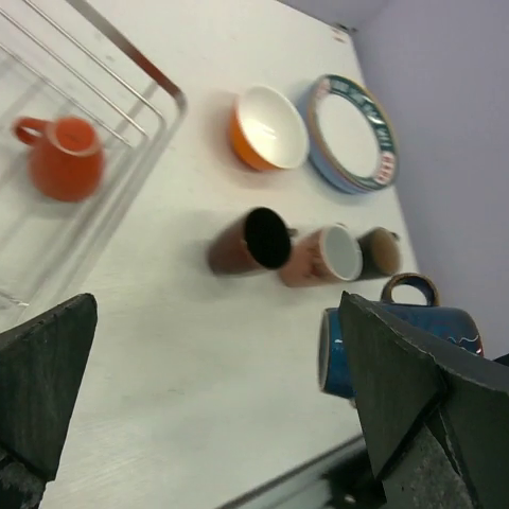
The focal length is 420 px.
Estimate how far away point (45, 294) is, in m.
0.36
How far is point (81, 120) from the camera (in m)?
0.33
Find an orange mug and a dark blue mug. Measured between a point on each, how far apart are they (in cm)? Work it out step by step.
Orange mug: pixel (66, 159), depth ≈ 32.0 cm
Dark blue mug: pixel (450, 323), depth ≈ 22.1 cm
Offset across the image ≈ 27.2 cm
Depth offset = 32.0 − 22.1 = 9.9 cm
Distance = √(offset across the image² + depth offset²) = √(27.2² + 9.9²) = 28.9 cm
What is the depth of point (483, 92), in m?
0.69
